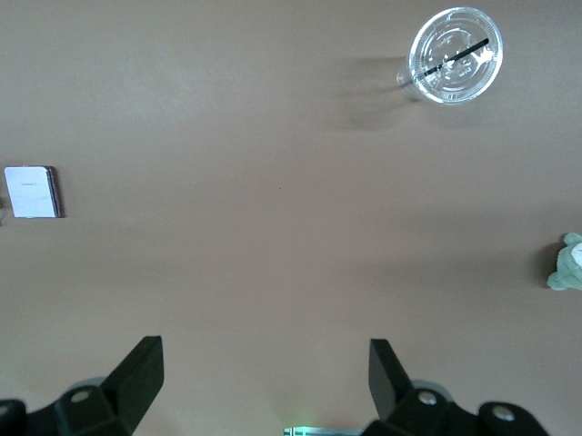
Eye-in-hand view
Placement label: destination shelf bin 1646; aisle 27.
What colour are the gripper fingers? Black
camera to the spot at pixel 464,298 distance pls
I need it in cm. Around 59.3 cm
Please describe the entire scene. A mostly bare, greyish-beige surface is seen from above, with a clear drinking vessel containing a dark stick near the top right and a small pale rectangular object at the left. A pale green soft-looking toy is partly visible at the right edge, and a teal object is partly visible at the bottom. Two black gripper fingers extend into view from the lower edge.
The grey-green plush toy at 568,263 is how far from the spot at pixel 464,298? I need it in cm. Around 15.8 cm
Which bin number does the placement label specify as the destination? The placement label specifies bin 1646.
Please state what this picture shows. The picture shows a plain greyish-beige surface with a few scattered objects, including a clear glass, viewed from above with two black gripper fingers at the lower edge.
The spot at pixel 108,281 is further than the grey-green plush toy at 568,263 by how much? I need it in cm. Around 9.6 cm
